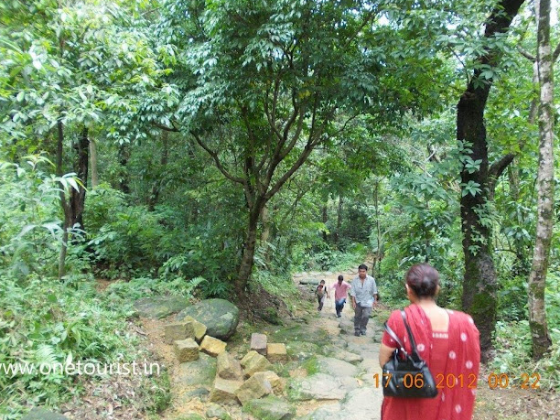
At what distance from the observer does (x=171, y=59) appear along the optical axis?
604cm

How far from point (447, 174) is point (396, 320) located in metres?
3.91

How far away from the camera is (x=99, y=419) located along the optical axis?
3564 millimetres

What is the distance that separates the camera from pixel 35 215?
4.59 metres

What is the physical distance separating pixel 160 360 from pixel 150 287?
2.52m

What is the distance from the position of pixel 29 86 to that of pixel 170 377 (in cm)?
408

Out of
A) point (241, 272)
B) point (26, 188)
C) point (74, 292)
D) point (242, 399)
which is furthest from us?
point (241, 272)

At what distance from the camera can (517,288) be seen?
6.68 meters

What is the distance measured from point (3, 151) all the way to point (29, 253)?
1.33m

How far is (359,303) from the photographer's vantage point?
324 inches

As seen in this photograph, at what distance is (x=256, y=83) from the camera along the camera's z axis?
7131 mm

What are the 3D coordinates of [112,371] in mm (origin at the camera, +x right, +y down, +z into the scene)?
(-1920, 1853, 4279)

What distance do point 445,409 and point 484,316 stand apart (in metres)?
4.08

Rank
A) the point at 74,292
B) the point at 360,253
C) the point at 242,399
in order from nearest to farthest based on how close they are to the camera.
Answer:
the point at 242,399 < the point at 74,292 < the point at 360,253

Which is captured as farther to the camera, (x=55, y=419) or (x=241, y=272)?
(x=241, y=272)

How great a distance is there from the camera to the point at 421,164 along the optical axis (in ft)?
32.0

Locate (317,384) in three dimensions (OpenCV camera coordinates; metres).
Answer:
(0.54, 2.53, 5.42)

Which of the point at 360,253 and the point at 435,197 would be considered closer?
the point at 435,197

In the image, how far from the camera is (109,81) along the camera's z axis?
18.0ft

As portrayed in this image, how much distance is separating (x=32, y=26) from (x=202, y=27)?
3.44m

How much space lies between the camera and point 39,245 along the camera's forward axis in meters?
4.32

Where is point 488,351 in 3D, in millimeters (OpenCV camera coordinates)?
(3073, 2095, 5567)

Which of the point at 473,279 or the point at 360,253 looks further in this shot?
the point at 360,253
